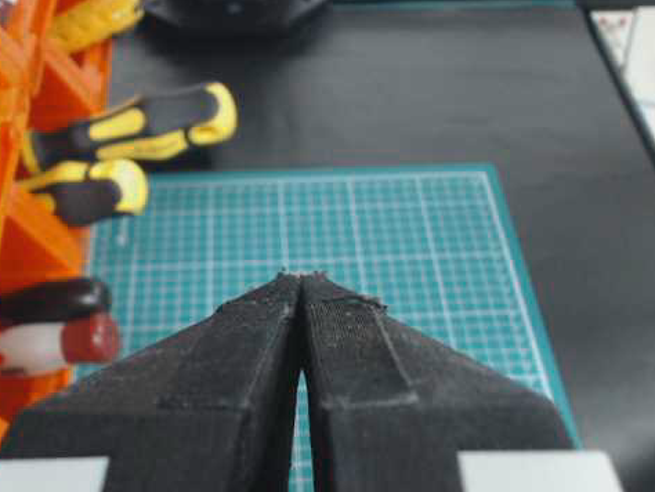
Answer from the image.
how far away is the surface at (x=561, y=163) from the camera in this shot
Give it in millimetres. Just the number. 650
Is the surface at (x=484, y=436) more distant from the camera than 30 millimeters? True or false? True
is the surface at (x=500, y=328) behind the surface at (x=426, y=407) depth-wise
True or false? True
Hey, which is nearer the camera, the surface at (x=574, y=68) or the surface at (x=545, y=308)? surface at (x=545, y=308)
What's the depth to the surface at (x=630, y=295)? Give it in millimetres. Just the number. 567
